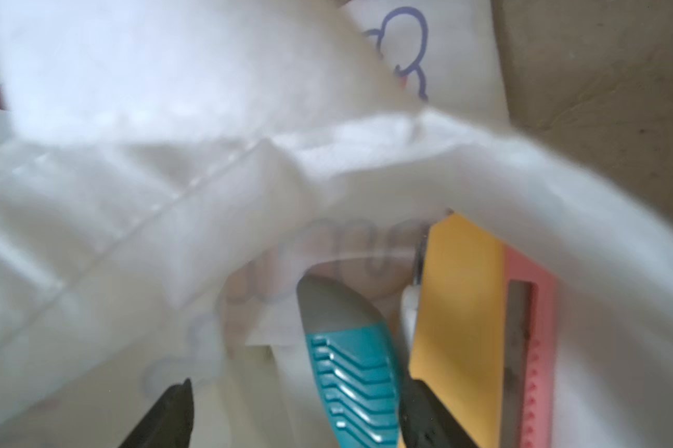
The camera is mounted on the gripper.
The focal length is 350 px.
how far to the teal-handled cutter near (357, 380) from the fingertips
1) 0.9cm
2) 1.5cm
3) 2.6cm
4) 4.4cm
-> 4) 4.4cm
